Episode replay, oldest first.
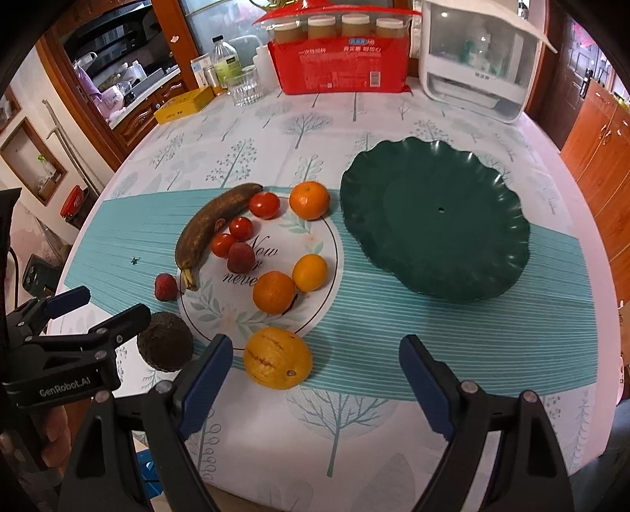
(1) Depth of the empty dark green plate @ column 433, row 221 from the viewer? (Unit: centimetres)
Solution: 24.4 centimetres.
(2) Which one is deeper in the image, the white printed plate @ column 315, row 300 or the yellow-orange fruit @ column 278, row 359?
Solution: The white printed plate.
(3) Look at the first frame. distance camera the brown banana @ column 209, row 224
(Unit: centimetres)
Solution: 26.3 centimetres.
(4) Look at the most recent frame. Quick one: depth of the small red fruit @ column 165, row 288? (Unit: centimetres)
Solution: 23.7 centimetres.
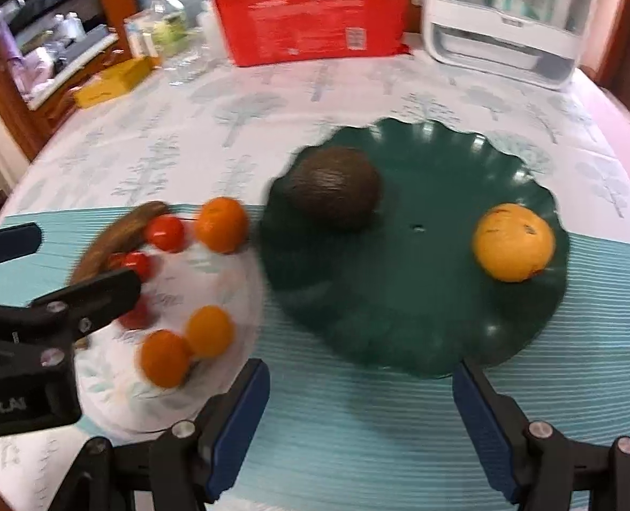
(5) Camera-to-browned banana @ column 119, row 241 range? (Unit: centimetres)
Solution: 26.0 centimetres.
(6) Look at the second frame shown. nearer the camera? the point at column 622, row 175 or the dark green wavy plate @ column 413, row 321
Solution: The dark green wavy plate @ column 413, row 321.
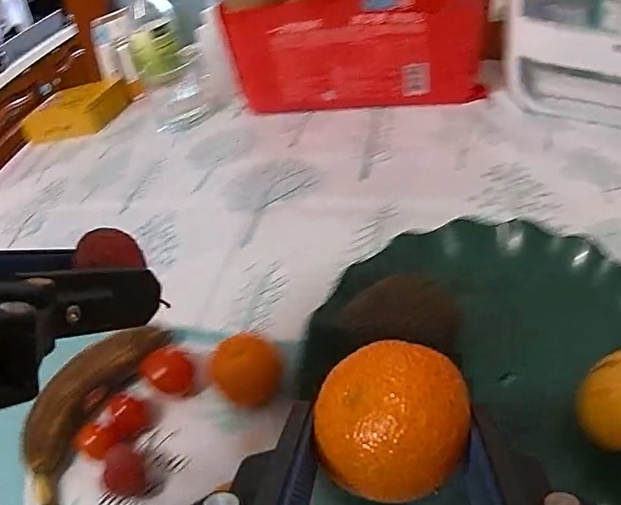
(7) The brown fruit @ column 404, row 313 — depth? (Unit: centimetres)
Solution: 23.8 centimetres.
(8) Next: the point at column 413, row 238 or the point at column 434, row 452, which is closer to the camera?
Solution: The point at column 434, row 452.
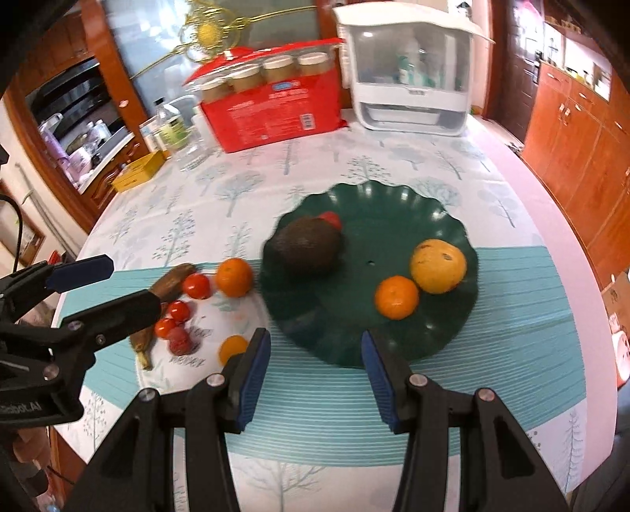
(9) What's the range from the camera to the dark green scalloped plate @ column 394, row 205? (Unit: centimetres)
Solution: 29.3 centimetres.
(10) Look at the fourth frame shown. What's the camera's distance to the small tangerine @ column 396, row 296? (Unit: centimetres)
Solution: 20.2 centimetres.
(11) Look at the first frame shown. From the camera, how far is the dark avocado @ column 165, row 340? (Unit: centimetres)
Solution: 17.7 centimetres.
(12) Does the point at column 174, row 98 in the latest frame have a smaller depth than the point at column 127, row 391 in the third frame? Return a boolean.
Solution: False
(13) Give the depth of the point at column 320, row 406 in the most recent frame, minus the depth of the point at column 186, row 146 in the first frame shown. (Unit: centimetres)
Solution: -21.8 centimetres.
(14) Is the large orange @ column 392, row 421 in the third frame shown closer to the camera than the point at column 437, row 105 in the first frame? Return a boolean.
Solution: True
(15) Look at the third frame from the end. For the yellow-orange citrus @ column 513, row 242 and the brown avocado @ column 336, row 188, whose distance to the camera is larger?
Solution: The brown avocado.
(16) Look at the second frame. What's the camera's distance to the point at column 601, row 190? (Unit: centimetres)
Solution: 25.0 centimetres.
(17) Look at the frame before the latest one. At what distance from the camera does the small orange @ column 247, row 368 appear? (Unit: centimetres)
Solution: 26.2 centimetres.
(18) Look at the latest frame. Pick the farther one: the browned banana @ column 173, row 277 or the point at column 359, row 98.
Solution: The point at column 359, row 98.
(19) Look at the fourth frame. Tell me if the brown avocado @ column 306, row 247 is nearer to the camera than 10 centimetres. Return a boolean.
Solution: False
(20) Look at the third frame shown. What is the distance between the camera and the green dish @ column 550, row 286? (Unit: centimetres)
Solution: 28.6 centimetres.
